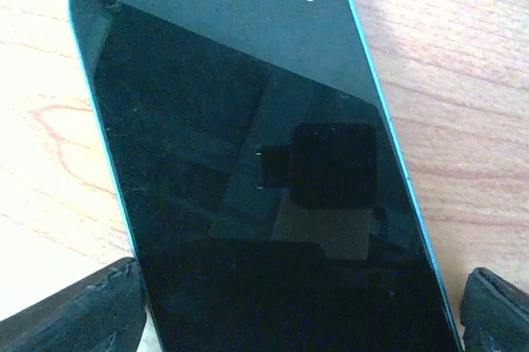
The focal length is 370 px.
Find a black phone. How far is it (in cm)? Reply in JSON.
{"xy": [279, 241], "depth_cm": 9.3}
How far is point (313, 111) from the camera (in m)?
0.09
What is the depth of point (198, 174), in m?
0.09
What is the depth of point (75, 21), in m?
0.10
